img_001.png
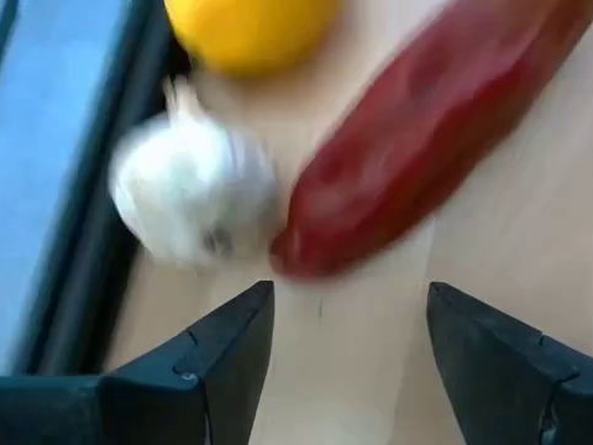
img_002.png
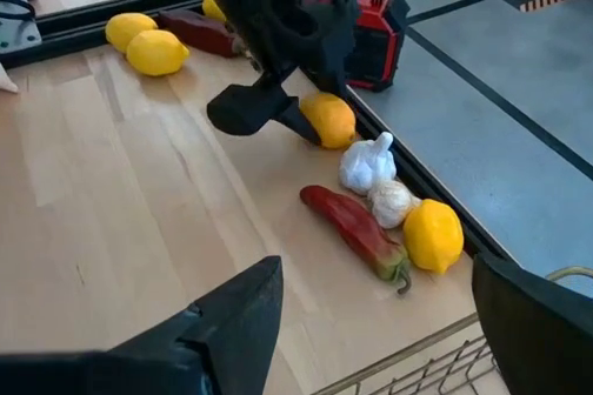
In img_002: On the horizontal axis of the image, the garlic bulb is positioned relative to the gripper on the right.
